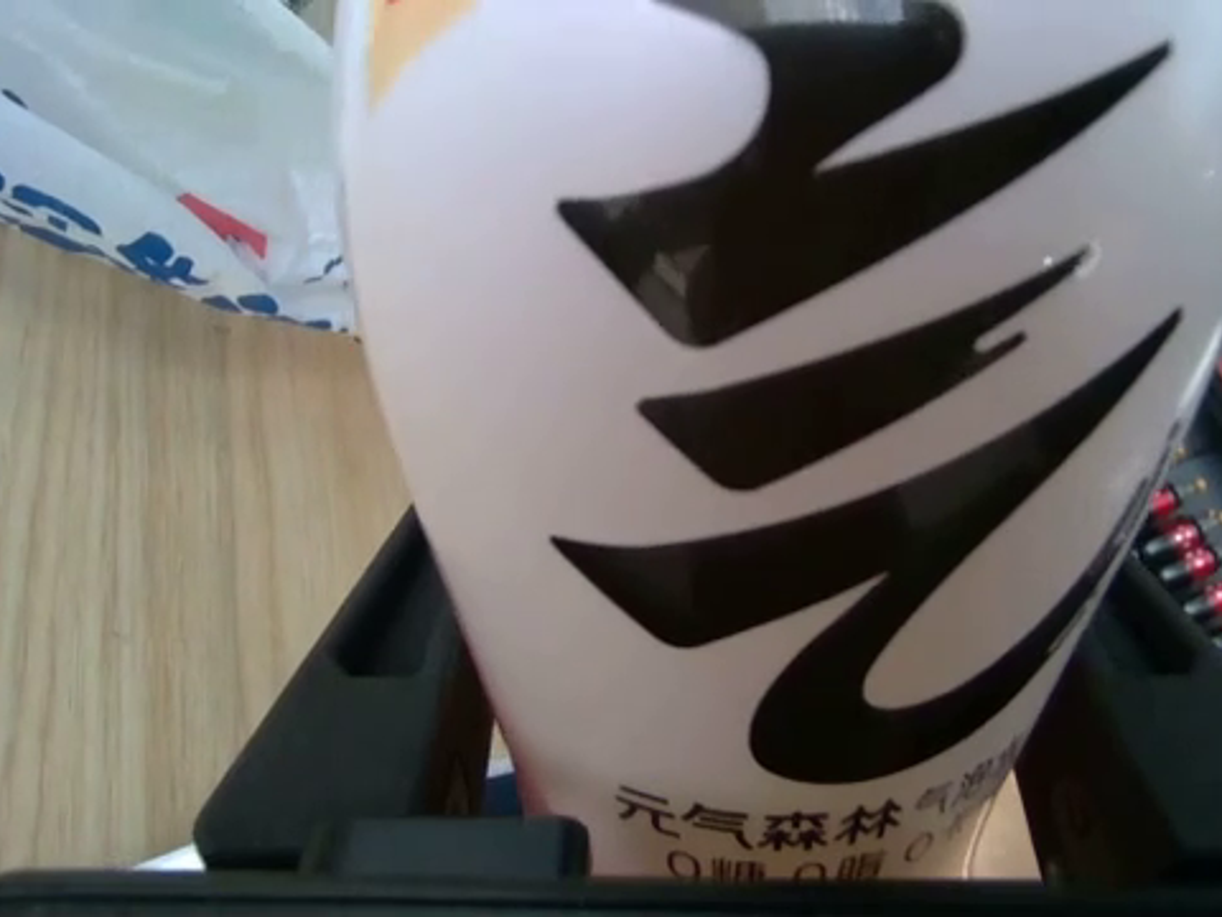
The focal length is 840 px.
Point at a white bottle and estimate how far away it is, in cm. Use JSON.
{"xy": [800, 255], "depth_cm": 5.0}
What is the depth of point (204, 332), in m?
0.24
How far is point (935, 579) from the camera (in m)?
0.06
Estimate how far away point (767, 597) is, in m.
0.06
